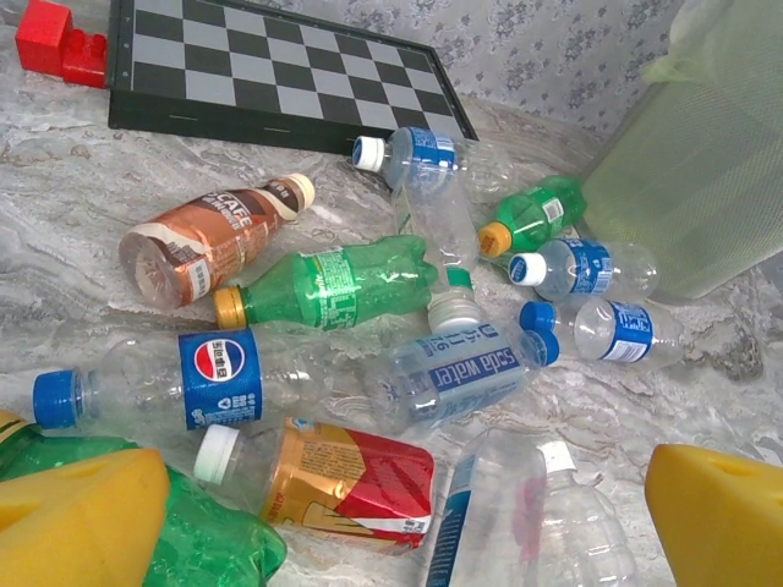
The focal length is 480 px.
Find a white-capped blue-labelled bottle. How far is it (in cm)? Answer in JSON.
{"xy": [618, 272], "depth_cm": 46.3}
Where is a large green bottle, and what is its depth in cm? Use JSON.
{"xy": [211, 543], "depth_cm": 21.8}
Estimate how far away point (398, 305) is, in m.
0.361
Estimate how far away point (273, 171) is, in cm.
44.3
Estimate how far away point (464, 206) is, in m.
0.424
